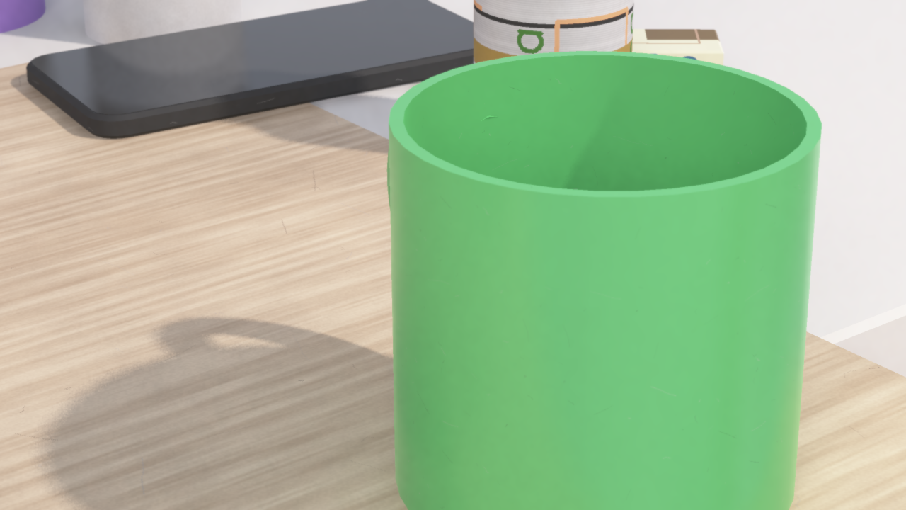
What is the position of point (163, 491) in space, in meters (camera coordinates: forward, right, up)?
(0.429, -0.064, -0.052)

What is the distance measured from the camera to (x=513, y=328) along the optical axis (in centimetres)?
37.8

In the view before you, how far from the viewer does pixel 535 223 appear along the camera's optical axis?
14.47 inches

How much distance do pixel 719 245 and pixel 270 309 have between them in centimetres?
17.5

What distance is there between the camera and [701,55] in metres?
0.645

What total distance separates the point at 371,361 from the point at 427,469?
0.083m

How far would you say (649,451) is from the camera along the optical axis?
385mm

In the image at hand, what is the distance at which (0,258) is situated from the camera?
0.546 metres

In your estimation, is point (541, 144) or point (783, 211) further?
point (541, 144)

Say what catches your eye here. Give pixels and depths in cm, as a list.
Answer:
- phone [252,65]: 67.7 cm

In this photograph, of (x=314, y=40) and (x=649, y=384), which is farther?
(x=314, y=40)

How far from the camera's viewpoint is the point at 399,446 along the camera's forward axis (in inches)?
16.59

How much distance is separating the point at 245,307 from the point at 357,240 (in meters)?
0.052

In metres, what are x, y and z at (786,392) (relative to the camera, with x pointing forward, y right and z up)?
(0.402, 0.069, -0.028)

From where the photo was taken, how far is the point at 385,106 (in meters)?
0.663

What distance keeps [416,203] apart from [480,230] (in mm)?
19

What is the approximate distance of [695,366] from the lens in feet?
1.246
